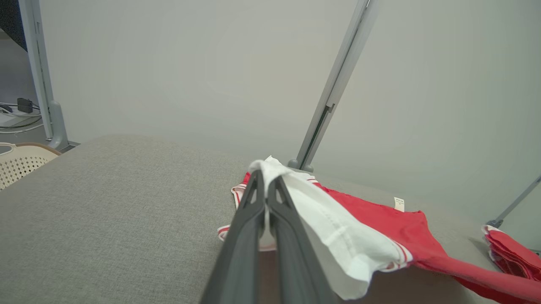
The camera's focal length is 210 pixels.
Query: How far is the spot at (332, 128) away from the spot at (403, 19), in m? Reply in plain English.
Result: Taking depth into account, the spot at (332, 128) and the spot at (403, 19) are 0.404m apart.
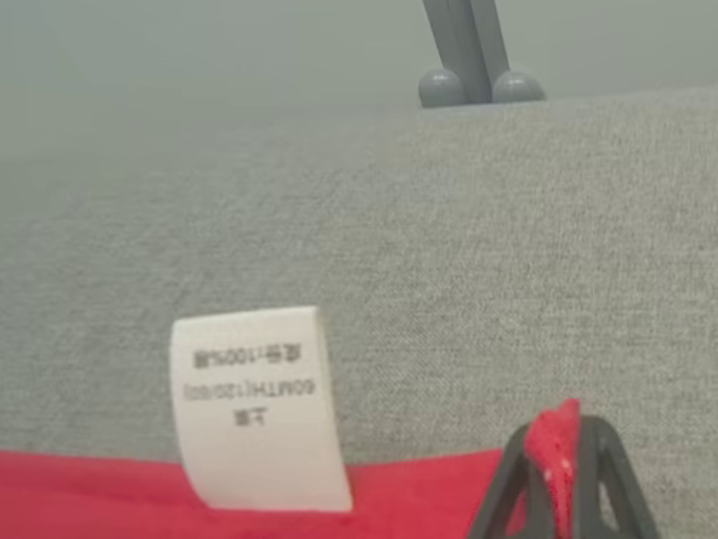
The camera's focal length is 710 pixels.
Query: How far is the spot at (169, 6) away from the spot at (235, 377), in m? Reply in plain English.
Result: Taking depth into account, the spot at (169, 6) and the spot at (235, 377) are 0.599m apart.
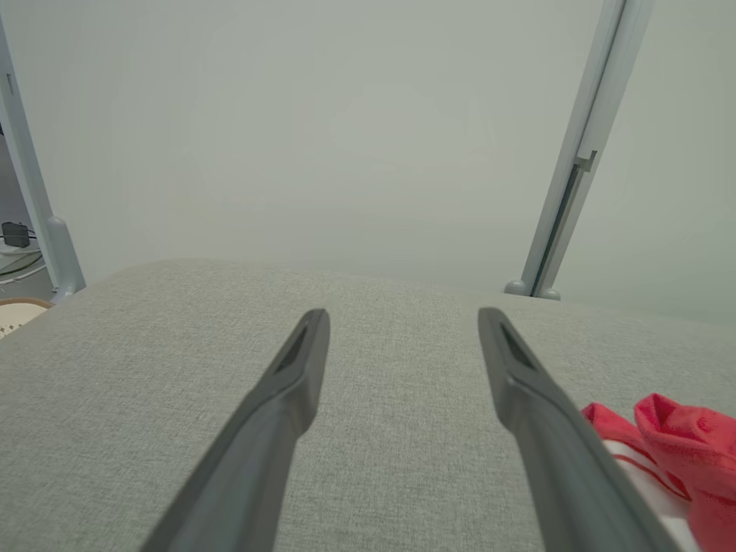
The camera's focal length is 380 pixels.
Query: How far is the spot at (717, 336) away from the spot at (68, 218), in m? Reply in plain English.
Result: Taking depth into account, the spot at (717, 336) and the spot at (68, 218) are 1.139m apart.
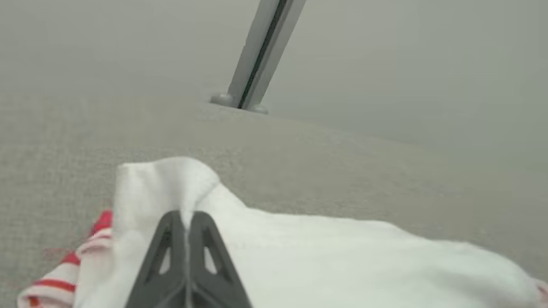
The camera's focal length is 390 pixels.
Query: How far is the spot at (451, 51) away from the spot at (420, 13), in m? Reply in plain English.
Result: Taking depth into account, the spot at (451, 51) and the spot at (420, 13) are 0.101m apart.
